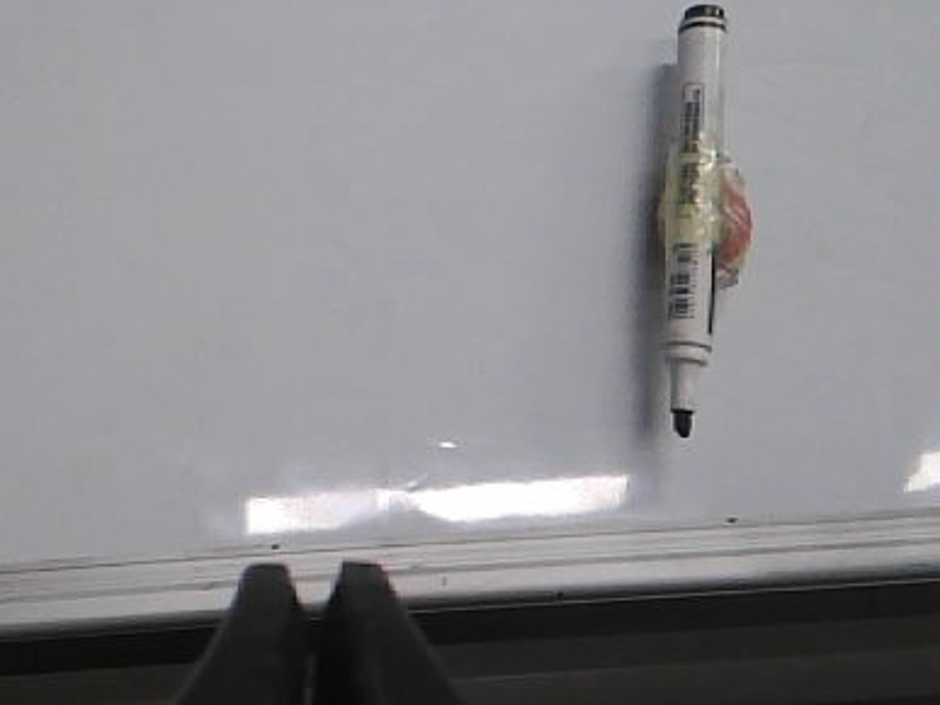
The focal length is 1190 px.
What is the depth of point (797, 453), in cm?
36.6
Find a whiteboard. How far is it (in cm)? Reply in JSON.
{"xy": [6, 212], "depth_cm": 35.8}
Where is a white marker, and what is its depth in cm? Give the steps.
Position in the image: (691, 198)
Opposite edges: (684, 436), (697, 6)
Apparent size = √((697 - 684)² + (436 - 6)²) = 430 px
Actual size ≈ 13.5 cm
Distance from the camera = focal length · actual size / apparent size = 1190 · 13.5 / 430 = 37.4 cm
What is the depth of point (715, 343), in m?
0.371
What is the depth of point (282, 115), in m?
0.375
